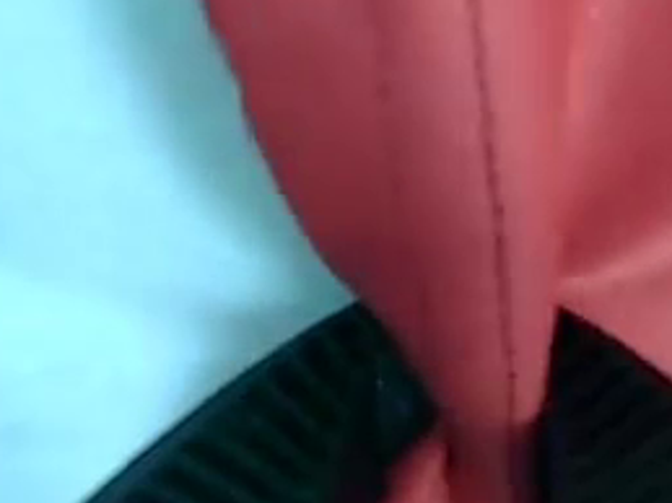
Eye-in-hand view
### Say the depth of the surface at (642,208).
The surface at (642,208) sits about 4.8 inches away.

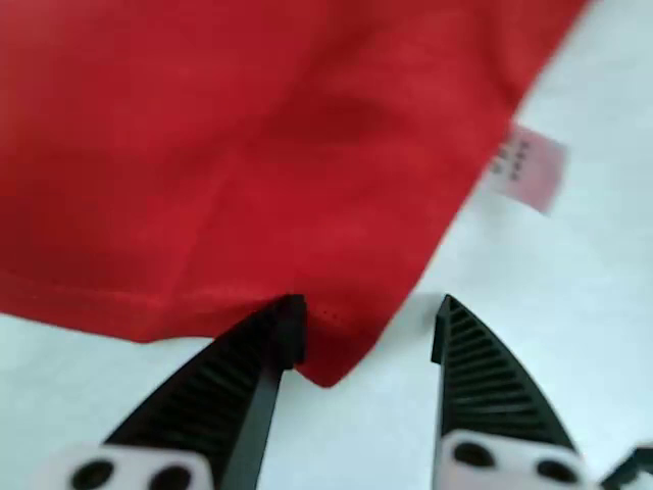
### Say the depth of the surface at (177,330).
The surface at (177,330) sits about 5.1 inches away.

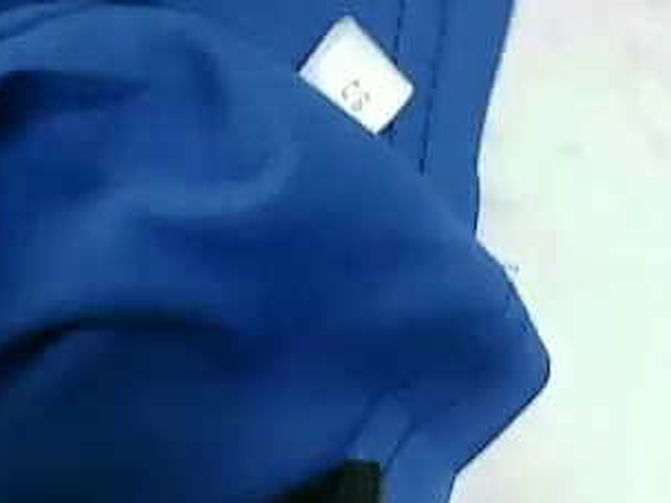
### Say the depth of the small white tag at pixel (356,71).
The small white tag at pixel (356,71) sits about 6.6 inches away.

